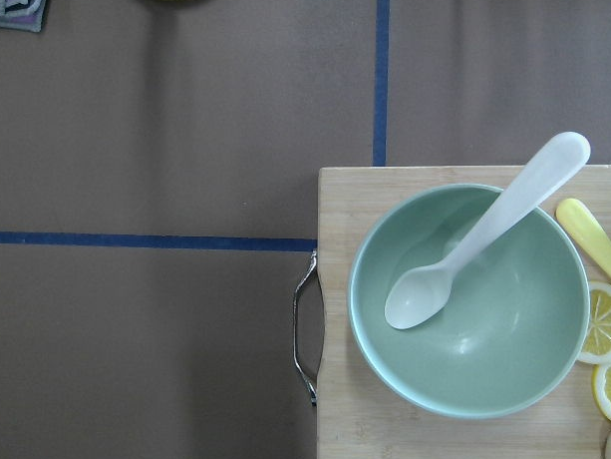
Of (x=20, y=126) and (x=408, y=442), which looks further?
(x=20, y=126)

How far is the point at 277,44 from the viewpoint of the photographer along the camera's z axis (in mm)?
373

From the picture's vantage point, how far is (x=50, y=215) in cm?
38.0

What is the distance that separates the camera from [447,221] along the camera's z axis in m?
0.307

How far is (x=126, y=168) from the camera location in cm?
37.7

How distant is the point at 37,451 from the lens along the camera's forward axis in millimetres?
371

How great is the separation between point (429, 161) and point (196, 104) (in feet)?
0.629

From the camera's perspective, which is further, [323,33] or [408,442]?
[323,33]

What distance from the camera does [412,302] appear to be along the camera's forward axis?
30.8 cm

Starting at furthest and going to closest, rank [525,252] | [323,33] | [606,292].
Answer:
[323,33], [606,292], [525,252]

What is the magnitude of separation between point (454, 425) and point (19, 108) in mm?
428

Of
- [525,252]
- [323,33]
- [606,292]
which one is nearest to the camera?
[525,252]

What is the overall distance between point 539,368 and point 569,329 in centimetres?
2.9

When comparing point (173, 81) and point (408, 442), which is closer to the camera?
point (408, 442)

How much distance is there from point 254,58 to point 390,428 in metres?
0.304

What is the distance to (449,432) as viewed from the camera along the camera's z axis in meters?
0.333

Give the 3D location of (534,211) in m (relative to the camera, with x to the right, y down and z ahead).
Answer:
(0.133, -0.011, 0.267)

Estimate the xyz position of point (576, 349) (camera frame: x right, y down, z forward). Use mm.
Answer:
(152, 67, 258)

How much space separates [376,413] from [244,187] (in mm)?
199

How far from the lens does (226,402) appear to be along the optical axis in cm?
36.2

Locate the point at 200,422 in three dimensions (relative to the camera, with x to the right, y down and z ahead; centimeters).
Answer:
(-8.2, 15.2, 36.3)

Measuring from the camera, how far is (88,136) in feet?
1.248

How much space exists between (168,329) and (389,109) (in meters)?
0.248
